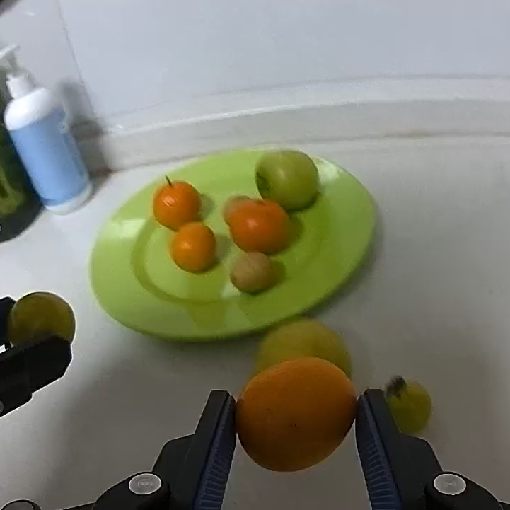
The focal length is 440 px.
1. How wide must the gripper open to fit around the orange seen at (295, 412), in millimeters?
34 mm
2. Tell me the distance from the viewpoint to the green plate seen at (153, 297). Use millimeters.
292 mm
